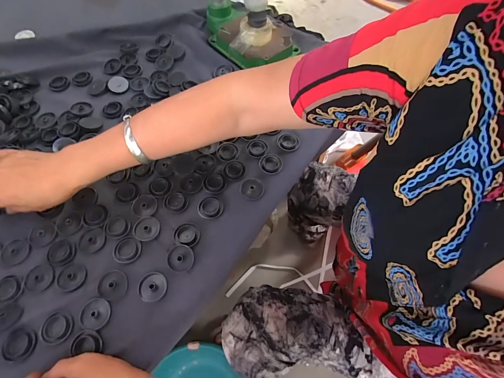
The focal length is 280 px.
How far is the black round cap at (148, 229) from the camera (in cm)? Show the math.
Edges: (132, 229), (160, 229)
Actual size ~ 3.6 cm
Apparent size = 160 - 132 = 28 px
Distance from the camera = focal length * actual size / apparent size = 280 * 3.6 / 28 = 36.0 cm
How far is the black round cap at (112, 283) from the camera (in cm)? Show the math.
Edges: (97, 286), (127, 286)
Actual size ~ 3.6 cm
Apparent size = 127 - 97 = 30 px
Distance from the camera = focal length * actual size / apparent size = 280 * 3.6 / 30 = 33.6 cm
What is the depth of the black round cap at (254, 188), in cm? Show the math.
Edges: (240, 189), (264, 189)
Actual size ~ 3.4 cm
Apparent size = 264 - 240 = 24 px
Distance from the camera = focal length * actual size / apparent size = 280 * 3.4 / 24 = 39.7 cm
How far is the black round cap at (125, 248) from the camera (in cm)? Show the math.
Edges: (114, 250), (141, 250)
Actual size ~ 3.4 cm
Apparent size = 141 - 114 = 27 px
Distance from the camera = focal length * actual size / apparent size = 280 * 3.4 / 27 = 35.3 cm
